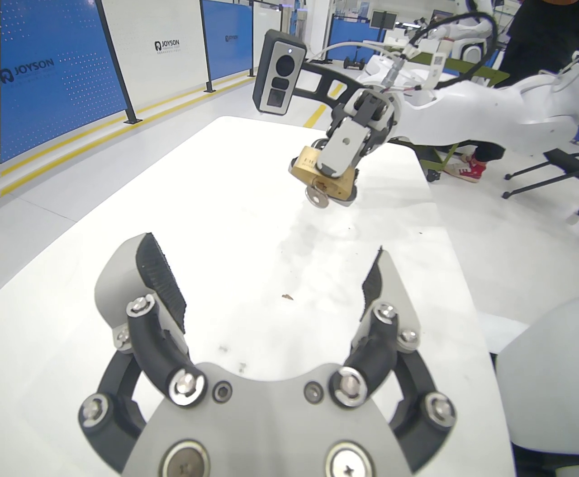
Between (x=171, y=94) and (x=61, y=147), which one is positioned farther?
(x=171, y=94)

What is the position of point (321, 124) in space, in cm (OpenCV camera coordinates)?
(56.8, -139.7, 255.2)

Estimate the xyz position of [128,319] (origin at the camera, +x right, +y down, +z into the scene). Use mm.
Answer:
(-48, 26, 70)

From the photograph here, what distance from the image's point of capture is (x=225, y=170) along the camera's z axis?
45.6 centimetres

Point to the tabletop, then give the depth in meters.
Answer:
(225, 235), 0.330 meters

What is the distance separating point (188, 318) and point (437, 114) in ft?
1.35

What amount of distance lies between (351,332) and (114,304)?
232mm

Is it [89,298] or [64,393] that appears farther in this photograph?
[89,298]

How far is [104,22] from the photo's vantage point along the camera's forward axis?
5.118ft

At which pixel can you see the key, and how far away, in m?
(316, 198), 0.153 m

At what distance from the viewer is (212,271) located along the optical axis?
0.925ft

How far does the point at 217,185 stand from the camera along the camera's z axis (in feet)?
1.37

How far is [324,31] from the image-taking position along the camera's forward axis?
4.03 metres

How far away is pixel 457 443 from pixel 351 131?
0.28m

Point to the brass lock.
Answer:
(336, 189)

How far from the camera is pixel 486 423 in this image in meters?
0.18

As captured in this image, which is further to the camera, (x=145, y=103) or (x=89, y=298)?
(x=145, y=103)

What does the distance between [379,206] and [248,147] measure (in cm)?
33.9

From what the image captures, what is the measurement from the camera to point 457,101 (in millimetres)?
272

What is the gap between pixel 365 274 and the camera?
297 millimetres
